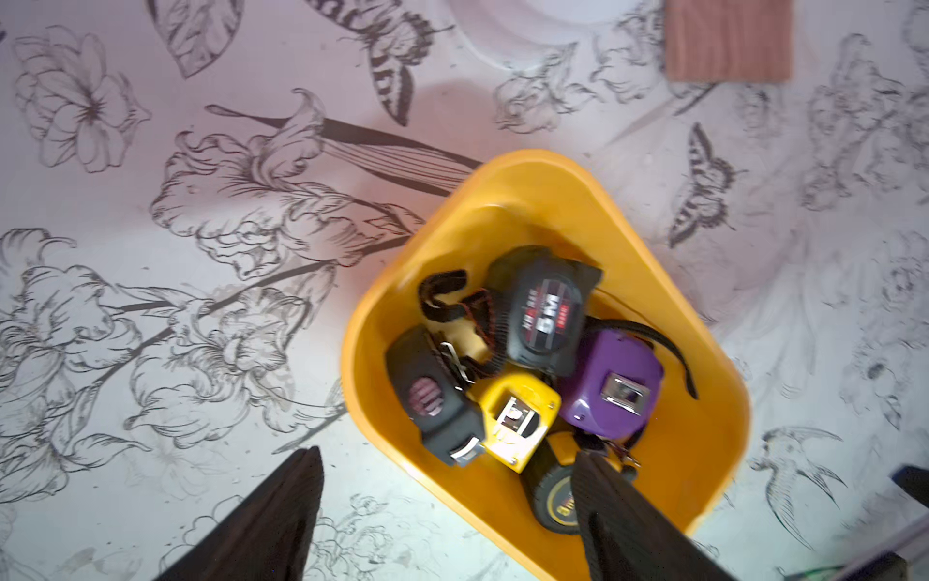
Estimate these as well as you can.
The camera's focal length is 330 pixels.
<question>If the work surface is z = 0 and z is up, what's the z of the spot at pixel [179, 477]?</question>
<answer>0.0 cm</answer>
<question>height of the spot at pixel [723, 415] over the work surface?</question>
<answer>5.4 cm</answer>
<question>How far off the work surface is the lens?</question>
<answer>20.9 cm</answer>
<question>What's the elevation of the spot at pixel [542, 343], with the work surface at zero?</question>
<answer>4.2 cm</answer>
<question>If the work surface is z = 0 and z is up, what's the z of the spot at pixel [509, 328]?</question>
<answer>4.5 cm</answer>
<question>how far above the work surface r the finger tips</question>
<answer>12.3 cm</answer>
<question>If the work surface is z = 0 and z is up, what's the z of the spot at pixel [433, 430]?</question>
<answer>5.9 cm</answer>
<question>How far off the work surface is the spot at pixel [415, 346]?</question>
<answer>4.2 cm</answer>
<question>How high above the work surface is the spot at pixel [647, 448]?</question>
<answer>2.0 cm</answer>
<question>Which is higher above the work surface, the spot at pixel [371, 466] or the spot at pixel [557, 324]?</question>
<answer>the spot at pixel [557, 324]</answer>
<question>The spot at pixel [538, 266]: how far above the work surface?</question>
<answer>4.1 cm</answer>
